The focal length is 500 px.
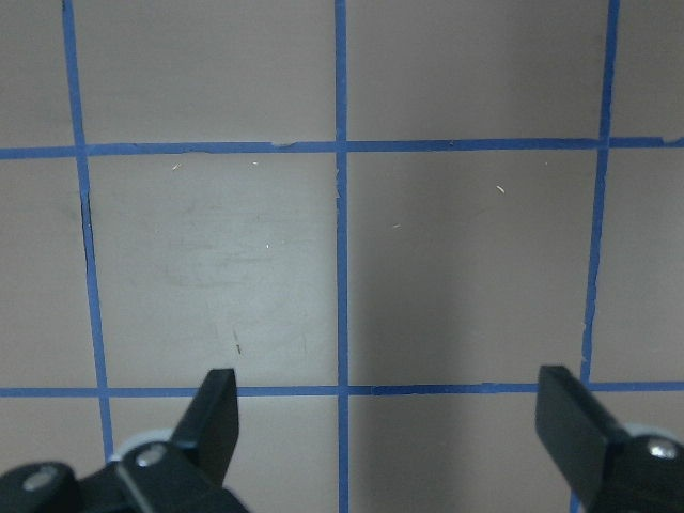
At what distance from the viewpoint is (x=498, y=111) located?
0.45m

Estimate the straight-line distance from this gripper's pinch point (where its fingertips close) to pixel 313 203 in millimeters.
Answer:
323

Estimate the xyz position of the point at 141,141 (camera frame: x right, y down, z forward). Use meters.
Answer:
(-0.191, -0.104, 0.457)

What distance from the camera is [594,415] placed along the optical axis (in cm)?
11.2

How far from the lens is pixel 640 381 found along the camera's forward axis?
496 mm

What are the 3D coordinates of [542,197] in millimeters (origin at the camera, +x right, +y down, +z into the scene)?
(179, -54, 465)

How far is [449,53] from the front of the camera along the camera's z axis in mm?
444

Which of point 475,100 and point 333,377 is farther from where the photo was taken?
point 333,377

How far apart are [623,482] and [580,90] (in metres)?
0.44

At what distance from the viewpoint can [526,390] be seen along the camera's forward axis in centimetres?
49.8

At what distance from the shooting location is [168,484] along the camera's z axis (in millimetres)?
88

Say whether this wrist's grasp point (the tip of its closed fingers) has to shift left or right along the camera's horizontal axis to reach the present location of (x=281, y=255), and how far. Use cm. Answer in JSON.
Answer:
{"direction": "left", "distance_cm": 7.7}

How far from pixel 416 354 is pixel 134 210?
303 millimetres

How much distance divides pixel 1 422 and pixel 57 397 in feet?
0.22

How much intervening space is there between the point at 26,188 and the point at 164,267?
0.477ft

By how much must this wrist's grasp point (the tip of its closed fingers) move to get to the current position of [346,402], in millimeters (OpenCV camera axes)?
(-15, 109, 342)

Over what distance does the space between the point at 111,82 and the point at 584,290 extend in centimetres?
48.0

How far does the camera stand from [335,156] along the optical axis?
460mm

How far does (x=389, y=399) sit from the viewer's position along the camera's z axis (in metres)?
0.50

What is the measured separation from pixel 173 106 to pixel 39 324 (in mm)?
252

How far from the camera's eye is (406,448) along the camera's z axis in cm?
50.9

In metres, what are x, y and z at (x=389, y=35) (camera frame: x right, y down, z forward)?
(0.035, -0.194, 0.441)

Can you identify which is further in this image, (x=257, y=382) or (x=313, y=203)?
(x=257, y=382)

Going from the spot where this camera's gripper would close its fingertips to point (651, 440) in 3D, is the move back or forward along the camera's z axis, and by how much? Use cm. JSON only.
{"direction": "back", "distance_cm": 6.1}
